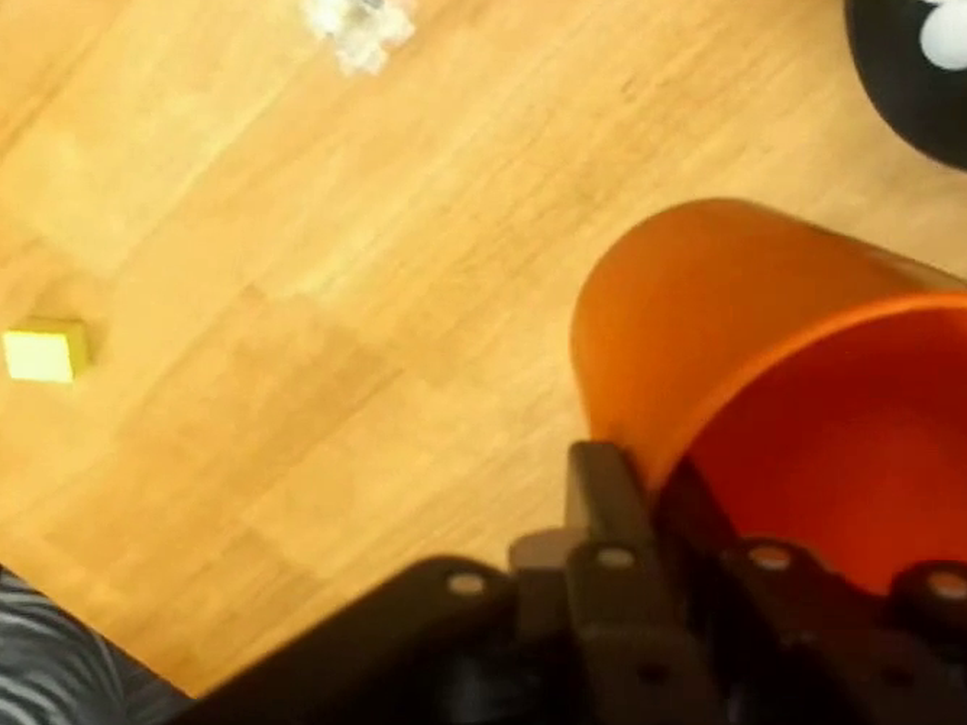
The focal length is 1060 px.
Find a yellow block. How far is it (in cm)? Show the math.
Location: (47, 352)
Edge pixels: (3, 350), (87, 350)
Apparent size = 87 − 3 = 84 px
Real size ≈ 4.3 cm
Distance = focal length × real size ÷ apparent size = 1060 × 4.3 ÷ 84 = 54.3 cm
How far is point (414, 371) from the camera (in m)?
0.598
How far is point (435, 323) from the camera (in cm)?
58.2
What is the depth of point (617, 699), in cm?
9.4
